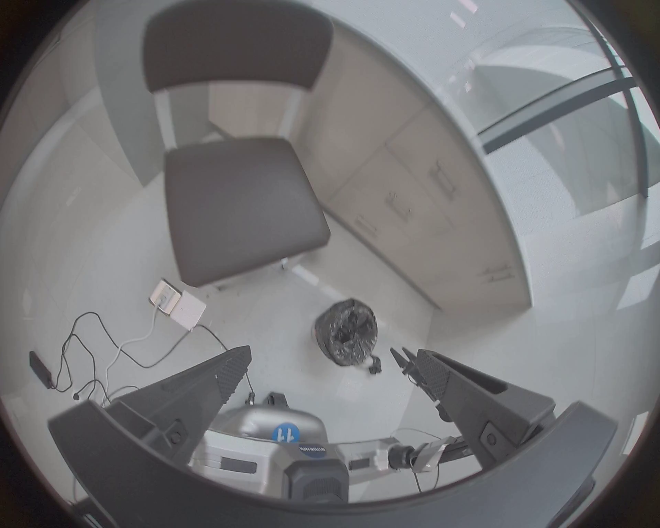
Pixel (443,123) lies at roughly 37.6 centimetres from the camera.
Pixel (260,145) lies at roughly 42.7 centimetres from the camera.
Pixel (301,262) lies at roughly 90.9 centimetres from the camera.
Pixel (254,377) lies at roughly 66.9 centimetres from the camera.
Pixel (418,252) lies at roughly 88.8 centimetres from the camera.
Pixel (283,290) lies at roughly 82.9 centimetres from the camera.
